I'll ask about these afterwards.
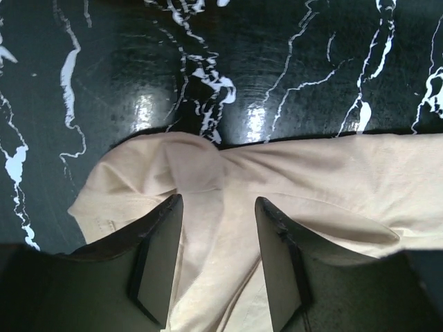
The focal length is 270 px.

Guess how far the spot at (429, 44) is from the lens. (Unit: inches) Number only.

7.0

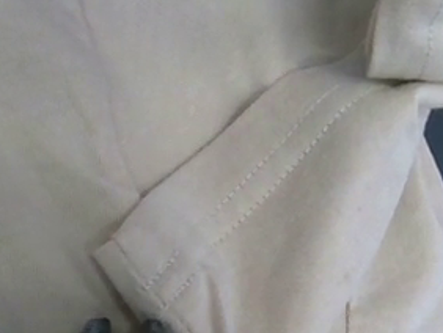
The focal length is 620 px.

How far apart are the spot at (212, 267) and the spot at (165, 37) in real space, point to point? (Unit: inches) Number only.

2.5

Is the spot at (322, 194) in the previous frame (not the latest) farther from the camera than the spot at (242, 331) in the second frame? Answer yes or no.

yes

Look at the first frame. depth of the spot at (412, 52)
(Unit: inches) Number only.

7.0

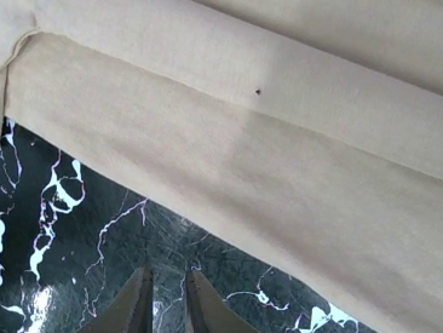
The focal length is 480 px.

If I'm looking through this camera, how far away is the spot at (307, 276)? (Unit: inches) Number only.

8.3

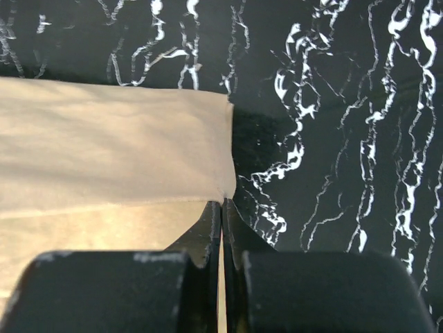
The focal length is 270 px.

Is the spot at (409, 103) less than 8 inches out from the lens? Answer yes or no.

no

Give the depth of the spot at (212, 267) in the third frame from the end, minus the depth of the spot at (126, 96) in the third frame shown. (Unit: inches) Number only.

-2.7

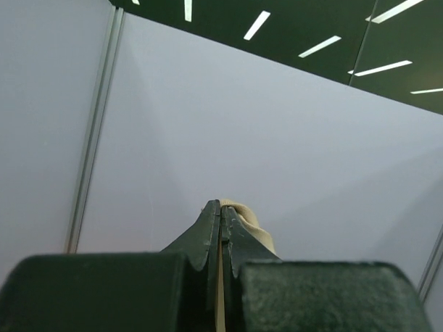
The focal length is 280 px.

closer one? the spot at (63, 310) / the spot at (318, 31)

spot at (63, 310)

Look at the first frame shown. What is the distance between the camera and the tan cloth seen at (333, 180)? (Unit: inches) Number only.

7.8

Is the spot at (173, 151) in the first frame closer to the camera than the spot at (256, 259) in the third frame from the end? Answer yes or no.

yes

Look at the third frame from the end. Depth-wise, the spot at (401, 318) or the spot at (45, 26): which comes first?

spot at (401, 318)

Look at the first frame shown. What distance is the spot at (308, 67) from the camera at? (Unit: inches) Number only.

6.9

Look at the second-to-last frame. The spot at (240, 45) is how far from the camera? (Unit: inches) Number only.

10.5

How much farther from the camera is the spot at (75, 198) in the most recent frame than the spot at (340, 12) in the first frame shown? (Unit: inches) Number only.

25.0

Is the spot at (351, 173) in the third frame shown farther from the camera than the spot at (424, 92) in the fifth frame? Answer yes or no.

no

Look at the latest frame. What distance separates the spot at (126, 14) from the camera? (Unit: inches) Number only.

29.6

